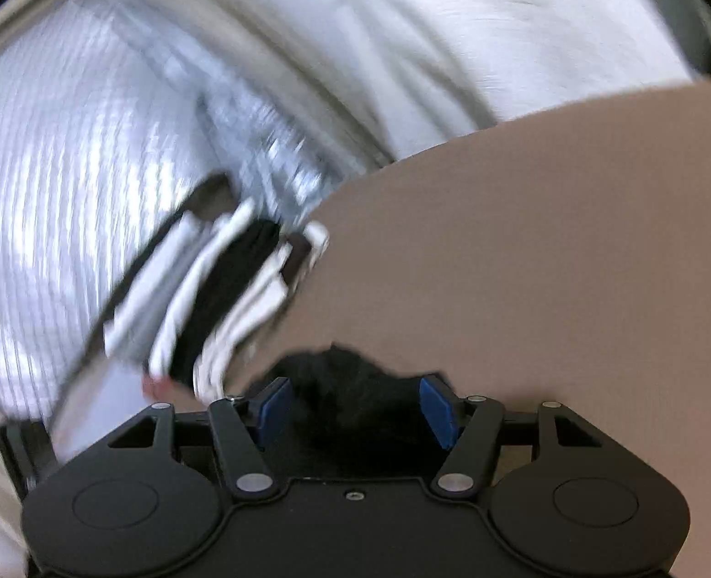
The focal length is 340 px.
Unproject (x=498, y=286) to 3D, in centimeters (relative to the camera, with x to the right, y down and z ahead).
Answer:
(14.0, -0.4, 31.2)

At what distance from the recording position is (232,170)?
1.153 meters

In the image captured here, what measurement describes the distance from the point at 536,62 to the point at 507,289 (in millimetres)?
542

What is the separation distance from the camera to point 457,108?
28.47 inches

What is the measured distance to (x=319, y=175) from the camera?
122.5cm

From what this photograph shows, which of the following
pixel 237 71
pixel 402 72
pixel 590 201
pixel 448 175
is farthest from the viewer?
pixel 237 71

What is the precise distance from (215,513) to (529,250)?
346 mm

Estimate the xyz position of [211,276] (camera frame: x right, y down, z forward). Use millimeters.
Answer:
(-234, -22, 515)

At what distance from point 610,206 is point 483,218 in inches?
6.65

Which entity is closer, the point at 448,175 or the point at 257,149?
the point at 448,175

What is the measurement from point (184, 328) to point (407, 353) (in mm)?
370

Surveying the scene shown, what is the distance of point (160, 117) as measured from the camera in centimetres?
90.8

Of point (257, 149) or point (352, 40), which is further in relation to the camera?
point (257, 149)

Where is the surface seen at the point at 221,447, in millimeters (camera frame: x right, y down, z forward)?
(-30, 35, 66)

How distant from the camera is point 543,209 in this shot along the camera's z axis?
33.5cm

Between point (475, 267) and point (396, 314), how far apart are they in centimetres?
10.6

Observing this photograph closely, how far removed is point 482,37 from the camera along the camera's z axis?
0.517m

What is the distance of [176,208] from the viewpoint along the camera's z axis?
3.041 ft

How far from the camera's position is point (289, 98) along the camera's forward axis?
3.561 feet

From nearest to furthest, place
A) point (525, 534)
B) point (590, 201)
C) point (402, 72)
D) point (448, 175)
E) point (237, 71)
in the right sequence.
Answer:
point (525, 534) → point (590, 201) → point (448, 175) → point (402, 72) → point (237, 71)

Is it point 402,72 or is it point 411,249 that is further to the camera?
point 402,72

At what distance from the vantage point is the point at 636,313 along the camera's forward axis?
0.612ft

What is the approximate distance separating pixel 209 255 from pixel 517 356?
46.1 cm
